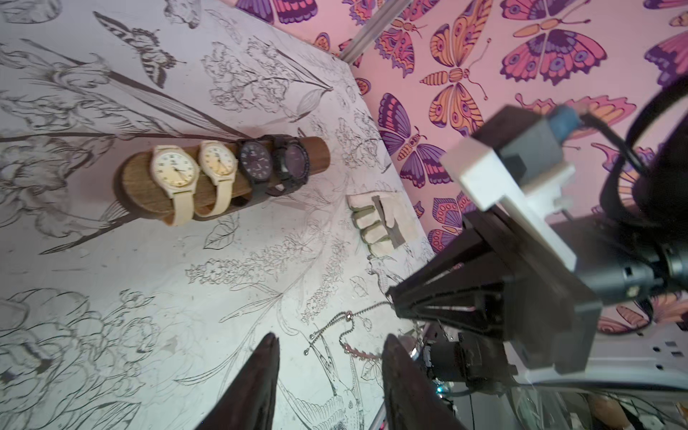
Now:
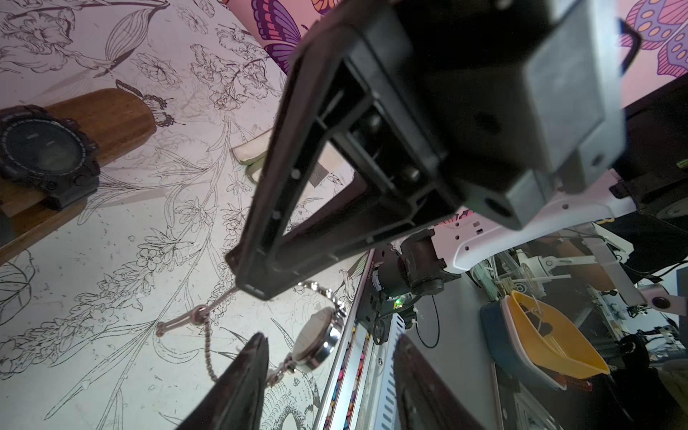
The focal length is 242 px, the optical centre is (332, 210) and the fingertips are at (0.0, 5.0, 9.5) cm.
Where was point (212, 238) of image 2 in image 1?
[322, 253]
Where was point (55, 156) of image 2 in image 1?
[294, 166]
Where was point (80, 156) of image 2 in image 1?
[304, 171]
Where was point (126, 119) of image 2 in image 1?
[320, 157]
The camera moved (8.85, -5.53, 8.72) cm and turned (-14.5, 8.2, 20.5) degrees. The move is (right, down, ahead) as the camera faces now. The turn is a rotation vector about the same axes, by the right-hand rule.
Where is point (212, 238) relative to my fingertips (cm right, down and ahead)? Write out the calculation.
In image 1: (322, 253)
Lens distortion: small
With the camera's turn undone = (322, 253) rotated by (14.5, -8.2, -20.5) degrees = (293, 200)
Parallax in x = 293 - 212 = 81 px
Pixels from centre = 293 - 332 = -39 px
Depth = (focal length · move right - pixels from centre · move ahead) / parallax = (242 · 8.85 - (-39) · 8.72) / 81 = (2141.7 - (-340.08)) / 81 = 2481.78 / 81 = 30.6 cm
Right of the camera ≈ -15.2 cm
Down from the camera ≈ 3.2 cm
From the fingertips = (right, down, depth) - fingertips = (-15.2, 3.2, 30.6) - (0.0, 5.0, 9.5) = (-15.2, -1.8, 21.1) cm
Between the fingers? no
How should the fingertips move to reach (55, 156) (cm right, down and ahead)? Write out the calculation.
In image 1: (294, 166)
Lens distortion: small
With the camera's turn undone = (294, 166) rotated by (14.5, -8.2, -20.5) degrees = (227, 122)
Parallax in x = 227 - 55 = 172 px
Pixels from centre = 227 - 332 = -105 px
Depth = (focal length · move right - pixels from centre · move ahead) / parallax = (242 · 8.85 - (-105) · 8.72) / 172 = (2141.7 - (-915.6)) / 172 = 3057.3 / 172 = 17.8 cm
Right of the camera ≈ -20.5 cm
Down from the camera ≈ -3.8 cm
From the fingertips = (right, down, depth) - fingertips = (-20.5, -3.8, 17.8) - (0.0, 5.0, 9.5) = (-20.5, -8.8, 8.3) cm
Between the fingers? no
